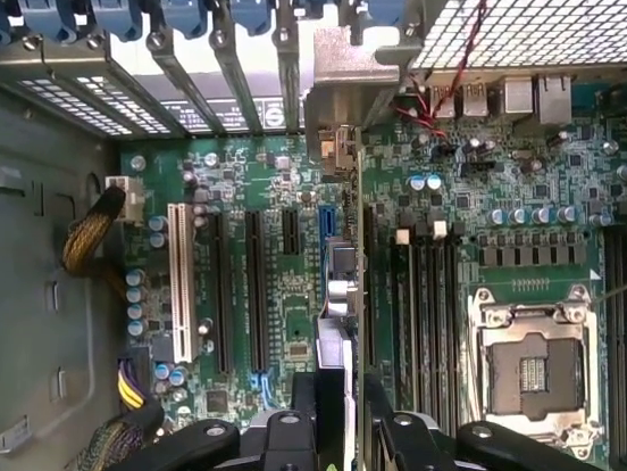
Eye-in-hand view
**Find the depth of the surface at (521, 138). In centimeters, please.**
Approximately 25.7 centimeters.

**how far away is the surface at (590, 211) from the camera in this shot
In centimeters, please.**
25.7 centimeters from the camera.

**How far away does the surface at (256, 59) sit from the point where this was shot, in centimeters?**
Around 15.5 centimeters.

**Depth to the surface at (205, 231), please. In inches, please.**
9.8 inches from the camera.

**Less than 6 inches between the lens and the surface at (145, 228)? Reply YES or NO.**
NO

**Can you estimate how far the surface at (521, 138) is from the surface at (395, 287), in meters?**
Best guess: 0.111 meters.

